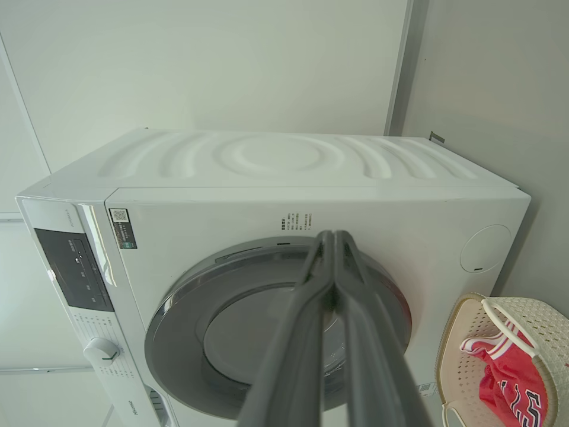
Q1. On which side should I place a label so it sits over the white dial, right or left?
(A) left
(B) right
A1. A

Q2. Which side should I shove the white dial from, right or left, so it slides out of the frame across the more distant side edge?
(A) right
(B) left
A2. B

